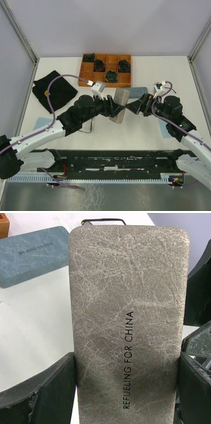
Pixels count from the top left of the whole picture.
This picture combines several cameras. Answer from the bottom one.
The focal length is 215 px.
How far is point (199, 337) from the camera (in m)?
0.141
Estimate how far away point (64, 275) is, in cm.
41.4
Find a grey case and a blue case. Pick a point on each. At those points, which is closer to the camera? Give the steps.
Grey case: at (127, 341), depth ≈ 12.2 cm
Blue case: at (22, 256), depth ≈ 34.4 cm
Compare the depths: 12.2 < 34.4
Closer: grey case
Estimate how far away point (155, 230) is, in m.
0.108
